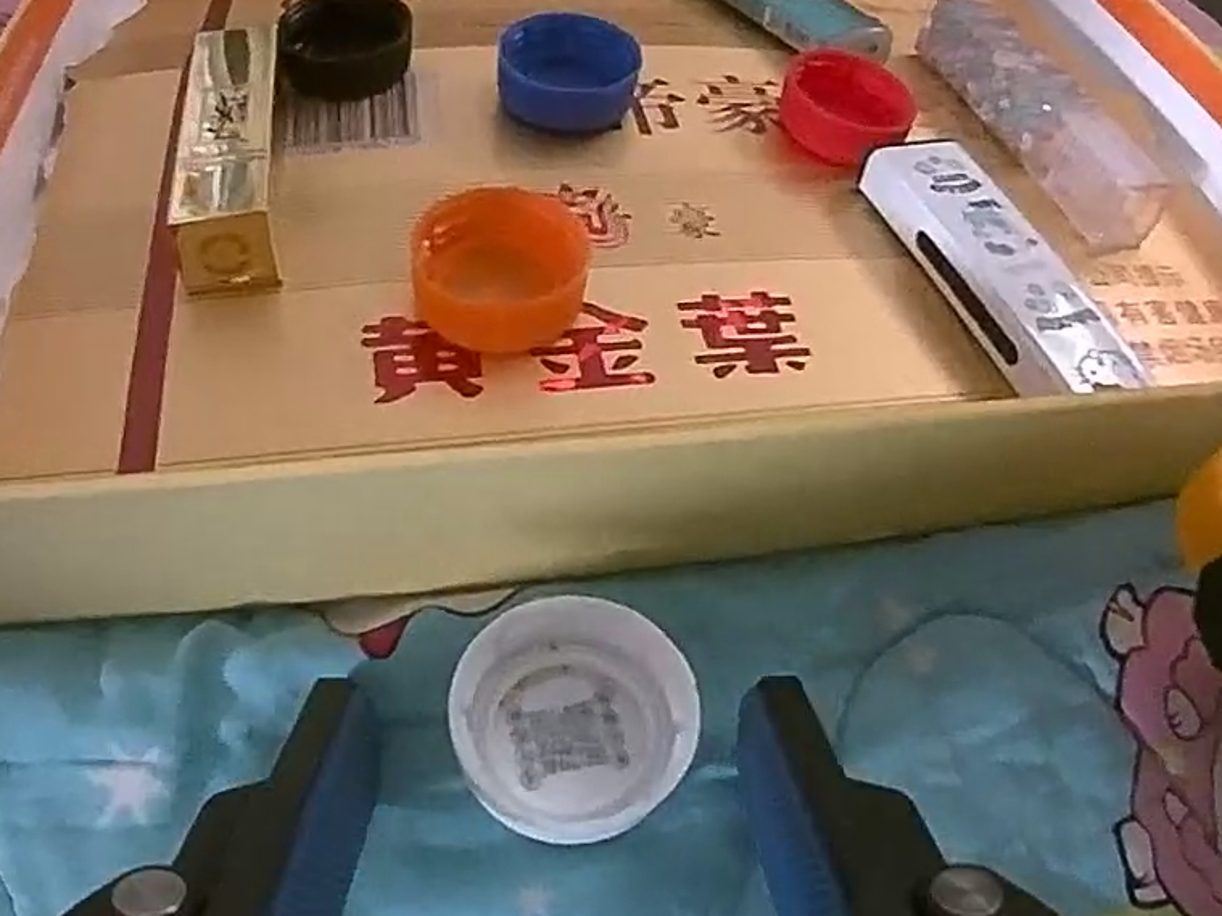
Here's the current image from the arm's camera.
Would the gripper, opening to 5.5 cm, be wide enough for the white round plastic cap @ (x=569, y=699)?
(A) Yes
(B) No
A
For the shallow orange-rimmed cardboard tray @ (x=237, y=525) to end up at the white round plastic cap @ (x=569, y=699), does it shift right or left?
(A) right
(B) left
A
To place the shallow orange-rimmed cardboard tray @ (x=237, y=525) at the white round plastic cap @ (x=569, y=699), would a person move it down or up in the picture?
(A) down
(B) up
A
